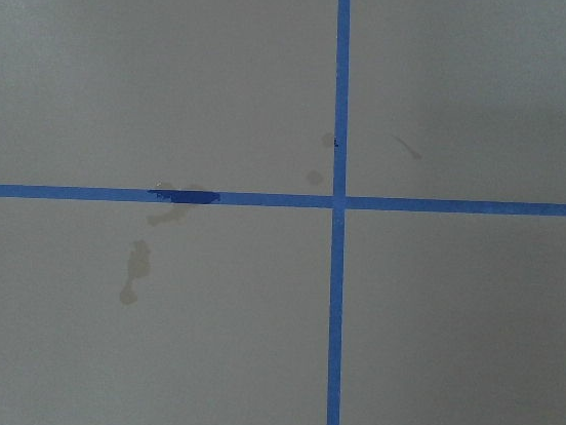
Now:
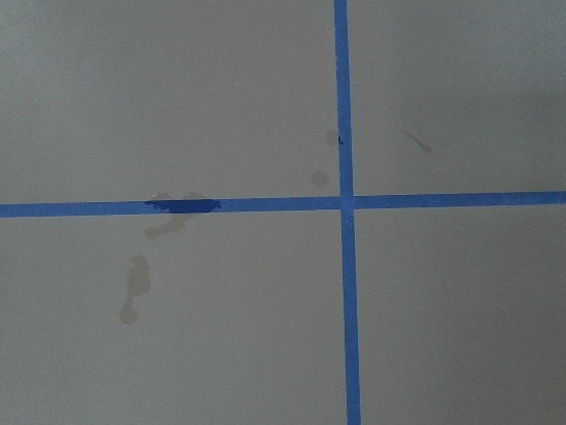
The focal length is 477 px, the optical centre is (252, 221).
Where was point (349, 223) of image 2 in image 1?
[339, 222]
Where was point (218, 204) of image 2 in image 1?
[218, 197]
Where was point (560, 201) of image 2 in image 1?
[539, 213]
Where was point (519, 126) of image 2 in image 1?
[505, 140]
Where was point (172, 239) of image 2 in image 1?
[172, 227]
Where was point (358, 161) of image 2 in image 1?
[351, 164]
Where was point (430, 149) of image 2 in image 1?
[420, 156]
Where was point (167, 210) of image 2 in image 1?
[169, 200]
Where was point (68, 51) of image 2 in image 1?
[83, 43]
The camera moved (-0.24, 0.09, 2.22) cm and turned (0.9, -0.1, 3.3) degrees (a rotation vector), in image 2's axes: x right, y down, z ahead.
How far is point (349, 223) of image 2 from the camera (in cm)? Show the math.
Same point in image 1: (339, 222)
Lens distortion: small
Without the rotation = (339, 222) rotated by (-0.9, 0.1, -3.3) degrees = (340, 224)
Shift in x = 340 - 349 = -9 px, too small to triangulate
Depth by eye ≈ 36.0 cm
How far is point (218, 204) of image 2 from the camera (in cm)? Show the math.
Same point in image 1: (218, 197)
Lens distortion: small
Without the rotation = (218, 197) rotated by (-0.9, 0.1, -3.3) degrees = (218, 206)
Shift in y = 206 - 204 = 2 px, too small to triangulate
Depth by eye ≈ 36.2 cm
